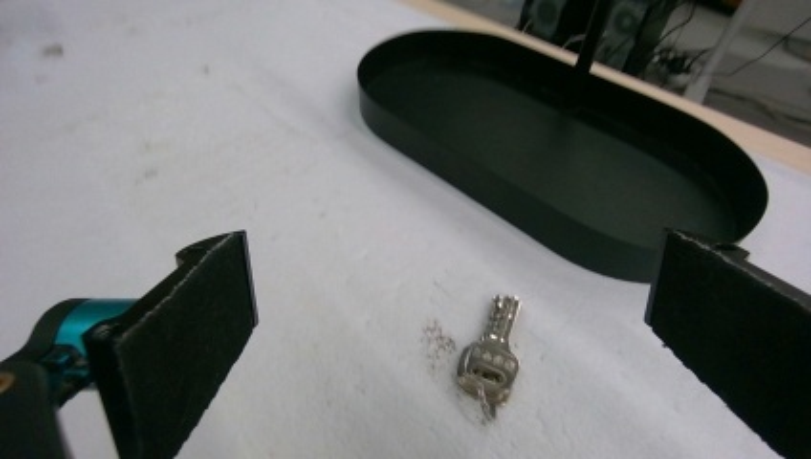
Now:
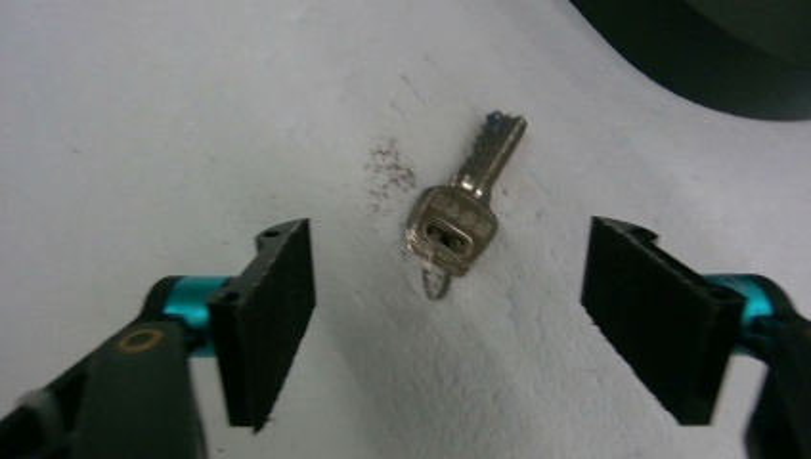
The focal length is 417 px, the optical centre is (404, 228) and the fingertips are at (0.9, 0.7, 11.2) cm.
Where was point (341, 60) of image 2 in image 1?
[394, 277]
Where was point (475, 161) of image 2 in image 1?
[492, 326]
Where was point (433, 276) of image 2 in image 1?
[483, 408]
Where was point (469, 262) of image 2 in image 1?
[507, 389]
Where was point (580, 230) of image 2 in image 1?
[572, 365]
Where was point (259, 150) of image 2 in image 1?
[347, 336]
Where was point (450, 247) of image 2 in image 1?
[491, 380]
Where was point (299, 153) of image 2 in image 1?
[374, 336]
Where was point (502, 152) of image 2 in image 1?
[509, 317]
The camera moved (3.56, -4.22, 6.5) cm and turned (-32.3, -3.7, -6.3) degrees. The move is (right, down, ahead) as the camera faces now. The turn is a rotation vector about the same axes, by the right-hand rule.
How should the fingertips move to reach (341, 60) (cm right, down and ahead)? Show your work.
Match in image 1: (394, 277)
Lens distortion: small
Corrected for the turn = (394, 277) rotated by (32.3, 3.7, 6.3) degrees = (430, 29)
Shift in x = 430 − 341 = 89 px
Pixels from centre = 430 − 404 = 26 px
Depth = (focal length × move right − pixels from centre × move ahead) / shift = (417 × 3.56 − 26 × 6.5) / 89 = (1484.52 − 169) / 89 = 1315.52 / 89 = 14.8 cm
Right of the camera = (x − centre x) × depth / focal length = (341 − 404) × 14.8 / 417 = -2.2 cm
Down from the camera = (y − centre y) × depth / focal length = (60 − 228) × 14.8 / 417 = -6.0 cm
From the fingertips = (right, down, depth) − fingertips = (-2.2, -6.0, 14.8) − (0.9, 0.7, 11.2) = (-3.1, -6.7, 3.6) cm
Is that point where the fingertips would close? no
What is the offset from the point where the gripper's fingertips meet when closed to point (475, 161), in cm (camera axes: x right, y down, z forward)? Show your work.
Match in image 1: (492, 326)
Lens distortion: small
Corrected for the turn = (492, 326) rotated by (32.3, 3.7, 6.3) degrees = (525, 95)
Shift in y = 95 − 161 = -66 px
Pixels from centre = 95 − 228 = -133 px
Depth = (focal length × move down − pixels from centre × move ahead) / shift = (417 × (-4.22) − (-133) × 6.5) / (-66) = (-1759.74 − (-864.5)) / (-66) = -895.24 / (-66) = 13.6 cm
Right of the camera = (x − centre x) × depth / focal length = (475 − 404) × 13.6 / 417 = 2.3 cm
Down from the camera = (y − centre y) × depth / focal length = (161 − 228) × 13.6 / 417 = -2.2 cm
From the fingertips = (right, down, depth) − fingertips = (2.3, -2.2, 13.6) − (0.9, 0.7, 11.2) = (1.4, -2.9, 2.4) cm
Is that point where the fingertips would close? no
